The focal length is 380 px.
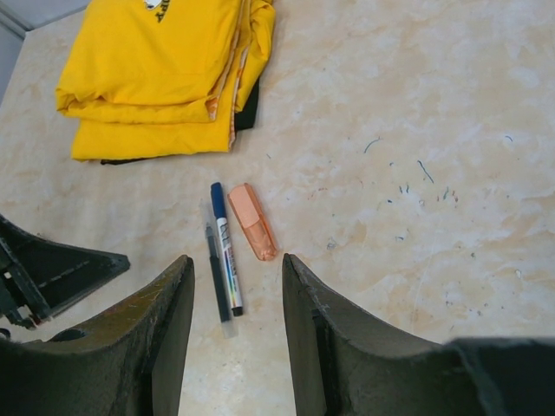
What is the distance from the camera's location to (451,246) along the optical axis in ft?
1.00

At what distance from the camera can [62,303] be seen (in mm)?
289

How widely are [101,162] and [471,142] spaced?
42.6 cm

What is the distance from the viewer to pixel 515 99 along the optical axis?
1.057ft

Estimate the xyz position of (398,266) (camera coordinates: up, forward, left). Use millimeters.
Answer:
(-48, 313, -98)

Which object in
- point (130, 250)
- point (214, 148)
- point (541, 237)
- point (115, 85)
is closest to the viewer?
point (541, 237)

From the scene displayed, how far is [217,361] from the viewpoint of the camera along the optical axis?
344mm

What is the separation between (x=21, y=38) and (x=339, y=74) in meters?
0.74

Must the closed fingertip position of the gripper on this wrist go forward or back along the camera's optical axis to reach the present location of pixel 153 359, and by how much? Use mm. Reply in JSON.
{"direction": "back", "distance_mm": 72}

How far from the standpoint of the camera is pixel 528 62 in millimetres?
328

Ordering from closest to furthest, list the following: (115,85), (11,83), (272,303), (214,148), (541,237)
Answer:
1. (541,237)
2. (272,303)
3. (214,148)
4. (115,85)
5. (11,83)

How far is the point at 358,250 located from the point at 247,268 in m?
0.11

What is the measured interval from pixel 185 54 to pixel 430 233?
0.34 metres

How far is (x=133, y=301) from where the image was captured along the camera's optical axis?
0.307 feet

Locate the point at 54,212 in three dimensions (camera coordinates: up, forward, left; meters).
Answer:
(-0.007, 0.504, 0.316)

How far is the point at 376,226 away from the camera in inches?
13.01

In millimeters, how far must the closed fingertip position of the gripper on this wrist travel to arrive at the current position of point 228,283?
216

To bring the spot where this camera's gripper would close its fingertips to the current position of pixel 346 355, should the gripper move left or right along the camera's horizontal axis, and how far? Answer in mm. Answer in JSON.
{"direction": "right", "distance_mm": 26}

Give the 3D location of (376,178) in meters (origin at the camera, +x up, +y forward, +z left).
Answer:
(0.027, 0.345, -0.088)

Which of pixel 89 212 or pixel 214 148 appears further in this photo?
pixel 89 212

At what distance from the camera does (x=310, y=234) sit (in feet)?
1.15

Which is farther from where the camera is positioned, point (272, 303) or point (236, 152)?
point (236, 152)

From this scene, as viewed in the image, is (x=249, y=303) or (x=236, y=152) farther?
(x=236, y=152)

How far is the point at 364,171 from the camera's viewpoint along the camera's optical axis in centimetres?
35.1

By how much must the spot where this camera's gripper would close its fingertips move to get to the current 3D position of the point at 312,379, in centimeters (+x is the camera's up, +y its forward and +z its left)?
(-1.7, -6.4, -2.4)

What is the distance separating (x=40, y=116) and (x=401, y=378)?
0.71 metres

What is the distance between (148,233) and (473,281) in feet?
1.07
